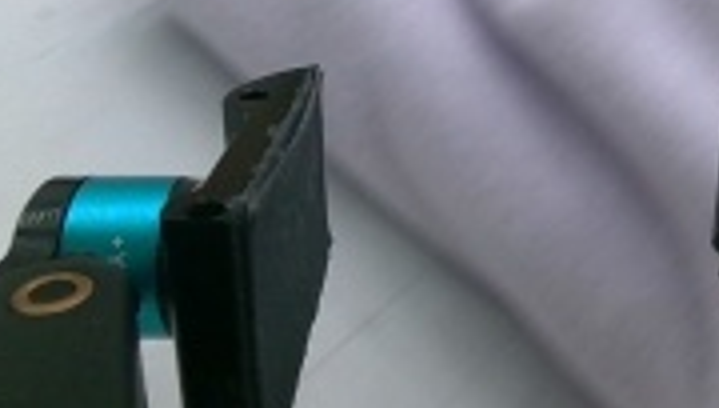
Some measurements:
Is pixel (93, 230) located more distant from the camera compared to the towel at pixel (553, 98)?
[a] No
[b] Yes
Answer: a
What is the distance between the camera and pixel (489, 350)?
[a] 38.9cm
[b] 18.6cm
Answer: b
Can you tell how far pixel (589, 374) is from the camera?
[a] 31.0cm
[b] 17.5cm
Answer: b
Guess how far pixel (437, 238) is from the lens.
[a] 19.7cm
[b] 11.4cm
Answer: a
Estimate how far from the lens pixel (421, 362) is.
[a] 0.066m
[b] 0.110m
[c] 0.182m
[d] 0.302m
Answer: c
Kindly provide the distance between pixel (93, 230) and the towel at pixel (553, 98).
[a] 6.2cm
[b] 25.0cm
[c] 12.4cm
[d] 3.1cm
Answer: c
